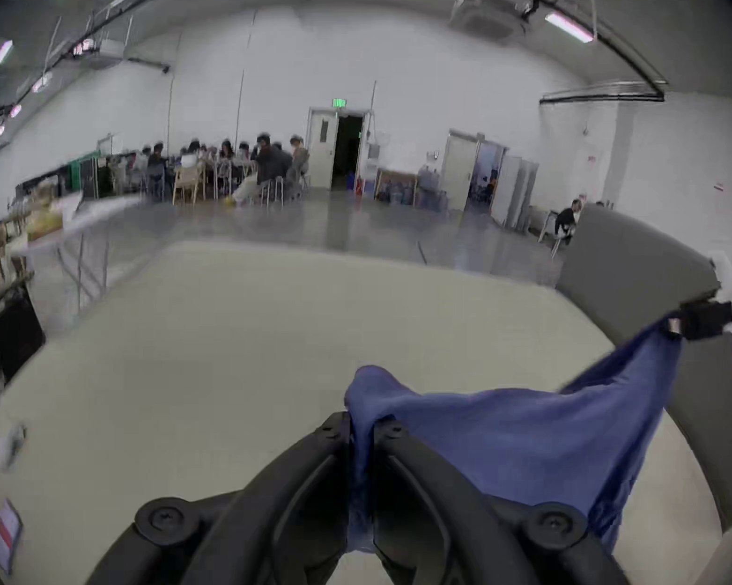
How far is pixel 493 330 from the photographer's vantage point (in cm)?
78.1

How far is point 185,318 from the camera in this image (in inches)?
24.51

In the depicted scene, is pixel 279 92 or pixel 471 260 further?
pixel 279 92

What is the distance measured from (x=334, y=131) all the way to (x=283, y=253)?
633.8cm

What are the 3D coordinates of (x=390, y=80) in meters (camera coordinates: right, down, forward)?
(0.615, -5.299, 5.283)

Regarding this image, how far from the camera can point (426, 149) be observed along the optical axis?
20.206 feet

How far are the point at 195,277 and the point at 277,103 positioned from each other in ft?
22.709

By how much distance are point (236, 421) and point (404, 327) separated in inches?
19.53

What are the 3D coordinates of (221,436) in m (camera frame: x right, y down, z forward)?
(-0.247, 0.244, 0.368)

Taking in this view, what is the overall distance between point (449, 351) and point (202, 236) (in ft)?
10.189

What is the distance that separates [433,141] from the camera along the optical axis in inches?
238.12

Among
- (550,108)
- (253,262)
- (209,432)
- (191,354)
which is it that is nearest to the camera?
(209,432)

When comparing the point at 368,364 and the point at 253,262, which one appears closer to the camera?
the point at 368,364

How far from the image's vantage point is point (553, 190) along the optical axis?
6392 mm

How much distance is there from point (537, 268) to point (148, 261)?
449.5cm

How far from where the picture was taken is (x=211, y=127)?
562.4cm

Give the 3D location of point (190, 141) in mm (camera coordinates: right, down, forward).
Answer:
(-4938, -4357, 5707)

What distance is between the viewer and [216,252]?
1026 mm

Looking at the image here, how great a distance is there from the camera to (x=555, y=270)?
12.361ft

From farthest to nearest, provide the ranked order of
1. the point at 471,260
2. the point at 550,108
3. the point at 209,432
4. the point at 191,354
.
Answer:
the point at 550,108 → the point at 471,260 → the point at 191,354 → the point at 209,432

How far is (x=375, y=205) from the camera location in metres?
5.636

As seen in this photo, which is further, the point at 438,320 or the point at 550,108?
the point at 550,108

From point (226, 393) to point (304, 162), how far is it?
17.437ft
